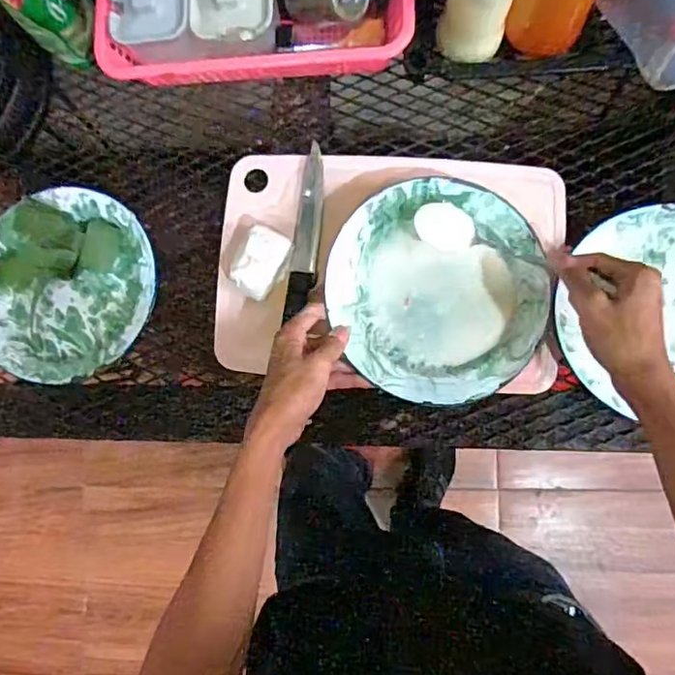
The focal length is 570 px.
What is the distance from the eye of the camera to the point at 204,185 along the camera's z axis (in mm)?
638

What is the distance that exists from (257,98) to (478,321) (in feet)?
1.131

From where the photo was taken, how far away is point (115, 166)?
65.4 centimetres

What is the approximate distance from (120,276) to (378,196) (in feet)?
0.982

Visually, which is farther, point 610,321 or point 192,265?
point 192,265

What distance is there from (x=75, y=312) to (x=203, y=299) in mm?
149

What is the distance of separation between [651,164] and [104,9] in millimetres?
581

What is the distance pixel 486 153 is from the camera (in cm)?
62.1

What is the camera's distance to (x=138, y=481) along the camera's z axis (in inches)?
54.90

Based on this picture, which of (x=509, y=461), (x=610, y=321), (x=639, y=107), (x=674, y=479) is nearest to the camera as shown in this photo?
(x=674, y=479)

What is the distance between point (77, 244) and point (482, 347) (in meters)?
0.451

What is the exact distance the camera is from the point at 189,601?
394 millimetres

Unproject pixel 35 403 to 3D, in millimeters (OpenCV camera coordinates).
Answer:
(-342, 74, 633)

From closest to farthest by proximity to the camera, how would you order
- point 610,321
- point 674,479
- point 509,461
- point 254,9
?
point 674,479
point 610,321
point 254,9
point 509,461

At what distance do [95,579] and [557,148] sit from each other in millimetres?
1408

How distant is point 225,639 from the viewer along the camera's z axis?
0.394 metres

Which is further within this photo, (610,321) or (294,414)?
(294,414)

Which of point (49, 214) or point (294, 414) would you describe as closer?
point (294, 414)

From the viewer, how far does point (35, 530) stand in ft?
4.657

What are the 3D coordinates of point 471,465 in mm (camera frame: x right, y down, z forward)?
(305, 293, 1316)

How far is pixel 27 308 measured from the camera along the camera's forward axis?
2.050ft

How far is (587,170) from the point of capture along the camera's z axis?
0.618 m

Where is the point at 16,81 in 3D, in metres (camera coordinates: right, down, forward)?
(-0.365, -0.291, 0.635)
